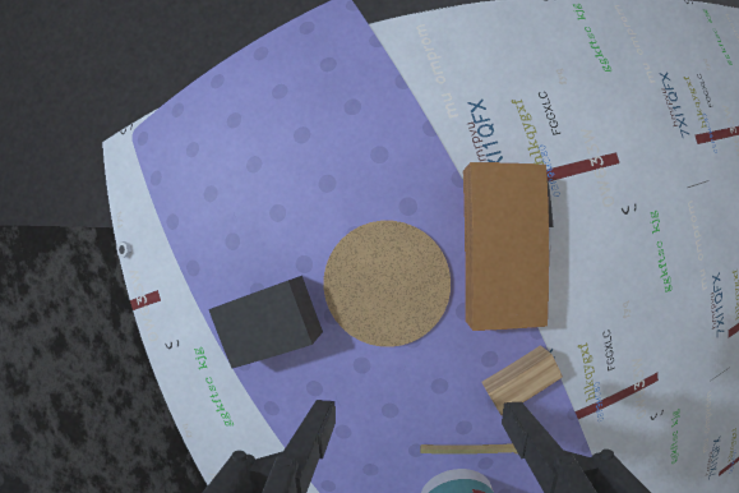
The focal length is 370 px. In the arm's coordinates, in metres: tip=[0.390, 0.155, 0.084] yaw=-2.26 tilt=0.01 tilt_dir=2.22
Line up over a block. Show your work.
Block: at (522, 378)
Spot straight below the gripper: (412, 341)
Gap right in the picture ≈ 0.080 m
Gap up in the picture ≈ -0.023 m
Picture right, in the arm's axes = (cos(yaw), sin(yaw)) = (cos(-2.26), sin(-2.26)) = (-0.636, -0.772)
Picture up, in the arm's axes = (-sin(yaw), cos(yaw)) = (0.772, -0.636)
Move = gap right × picture right + gap up × picture up = 0.080 × (-0.636, -0.772) + (-0.023) × (0.772, -0.636) = (-0.069, -0.047) m
Target = tip + move = (0.390, 0.155) + (-0.069, -0.047) = (0.321, 0.108) m
Distance to move = √((-0.069)² + (-0.047)²) = 0.083 m
Lined up before the move (within 0.02 m)? 0.083 ≥ 0.02, so no
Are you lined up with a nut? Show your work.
Nut: at (121, 249)
Spot straight below the gripper: (412, 341)
Gap right in the picture ≈ -0.263 m
Gap up in the picture ≈ 0.062 m
Picture right, in the arm's axes = (cos(yaw), sin(yaw)) = (cos(-2.26), sin(-2.26)) = (-0.636, -0.772)
Picture up, in the arm's axes = (-sin(yaw), cos(yaw)) = (0.772, -0.636)
Move = gap right × picture right + gap up × picture up = -0.263 × (-0.636, -0.772) + 0.062 × (0.772, -0.636) = (0.215, 0.164) m
Target = tip + move = (0.390, 0.155) + (0.215, 0.164) = (0.605, 0.319) m
Distance to move = √(0.215² + 0.164²) = 0.270 m
Lined up (within 0.02 m)? 0.270 ≥ 0.02, so no
